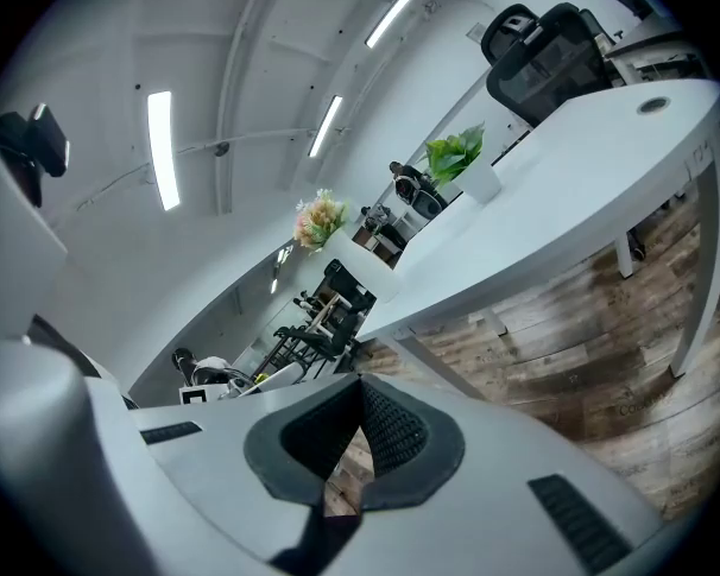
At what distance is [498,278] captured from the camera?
0.219 m

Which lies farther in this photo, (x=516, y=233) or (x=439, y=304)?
(x=439, y=304)

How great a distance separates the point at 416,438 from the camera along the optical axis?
0.188ft

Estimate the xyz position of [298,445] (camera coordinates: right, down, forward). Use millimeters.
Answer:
(-25, 66, 58)

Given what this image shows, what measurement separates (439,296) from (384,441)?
274 millimetres

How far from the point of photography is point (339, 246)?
465 mm

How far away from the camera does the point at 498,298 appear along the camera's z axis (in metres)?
0.243

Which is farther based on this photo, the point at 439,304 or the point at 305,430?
the point at 439,304

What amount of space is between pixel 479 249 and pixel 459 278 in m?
0.067

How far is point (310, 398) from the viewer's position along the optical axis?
0.076 meters

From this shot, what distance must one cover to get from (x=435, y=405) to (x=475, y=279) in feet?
0.785

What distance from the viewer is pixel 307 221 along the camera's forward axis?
43.5 centimetres

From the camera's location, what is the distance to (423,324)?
36.4 centimetres

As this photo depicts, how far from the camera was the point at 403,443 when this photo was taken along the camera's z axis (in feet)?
0.209

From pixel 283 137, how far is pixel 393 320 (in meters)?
3.876

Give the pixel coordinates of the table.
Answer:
(573, 166)

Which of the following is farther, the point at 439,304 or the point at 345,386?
the point at 439,304

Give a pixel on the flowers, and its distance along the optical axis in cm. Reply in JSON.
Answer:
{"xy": [322, 217], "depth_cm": 43.7}

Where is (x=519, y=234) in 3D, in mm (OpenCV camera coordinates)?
(238, -80, 209)
